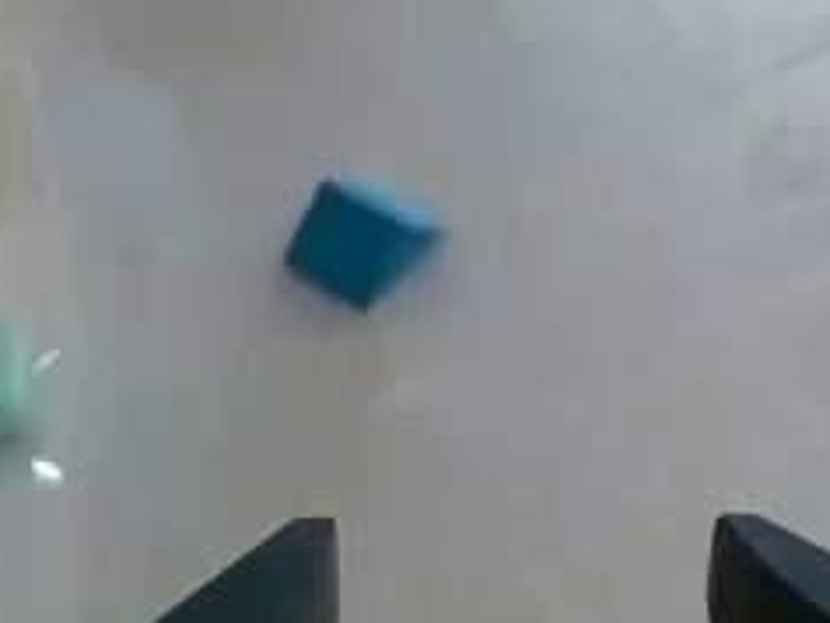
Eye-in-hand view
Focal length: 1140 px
How wide is the loose blue block, so I know how far to open the claw (millimetres)?
~34 mm
Need depth of the loose blue block from the camera. (in millimetres)
~318 mm
